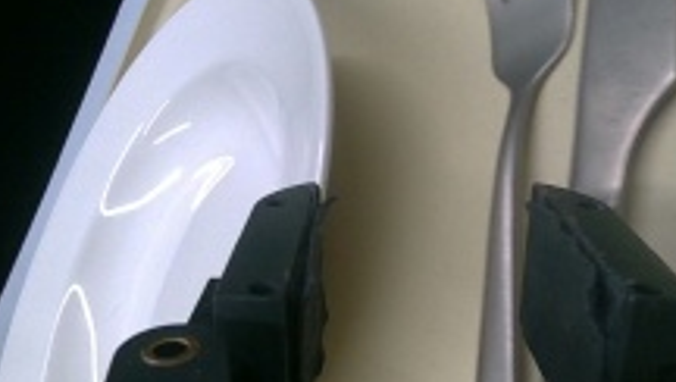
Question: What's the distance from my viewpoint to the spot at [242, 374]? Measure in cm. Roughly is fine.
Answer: 8 centimeters

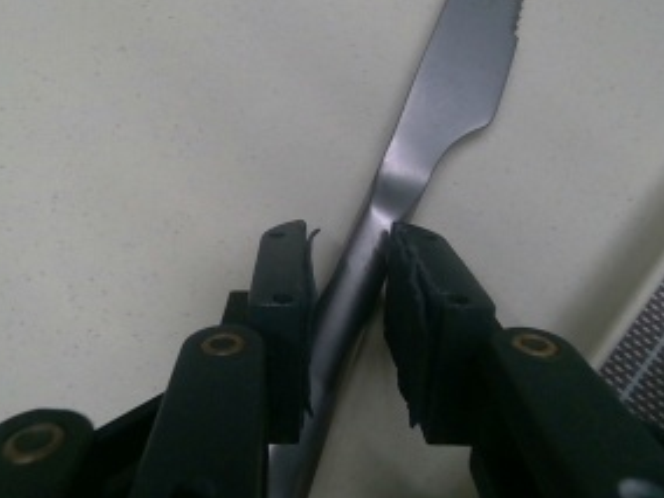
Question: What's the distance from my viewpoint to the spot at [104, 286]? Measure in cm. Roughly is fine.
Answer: 11 centimeters

